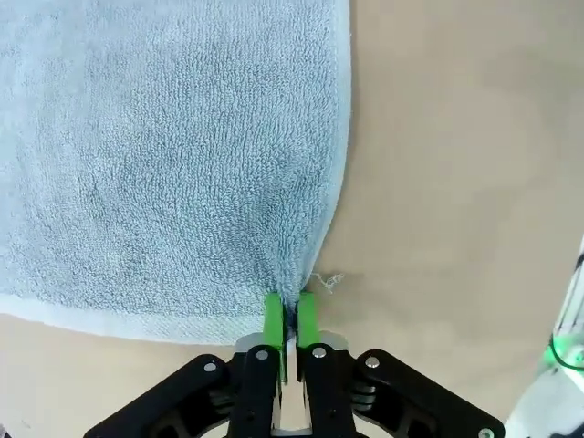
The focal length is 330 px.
Along the viewing direction, how far away is the towel located at (x=163, y=136)?
A) 26 centimetres B) 14 centimetres
B)
Find the distance between the spot at pixel (x=307, y=165) and the camera.
A) 21 centimetres B) 14 centimetres
B)
How distant is the towel located at (x=163, y=136) from the spot at pixel (x=85, y=42)?
A) 13 centimetres B) 7 centimetres
B)
Can you tell how far the spot at pixel (x=85, y=42) is from the camera?
A) 6 centimetres B) 12 centimetres
B)
distance the spot at pixel (x=112, y=239) and the spot at pixel (x=402, y=220)
A) 14 centimetres B) 51 centimetres C) 22 centimetres D) 33 centimetres
A)
